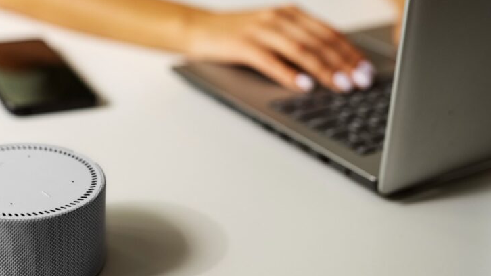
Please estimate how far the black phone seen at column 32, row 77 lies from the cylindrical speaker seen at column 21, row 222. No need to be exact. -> 30 cm.
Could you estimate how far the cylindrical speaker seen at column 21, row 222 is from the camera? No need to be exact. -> 68 cm.
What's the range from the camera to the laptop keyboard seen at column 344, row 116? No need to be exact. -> 88 cm.
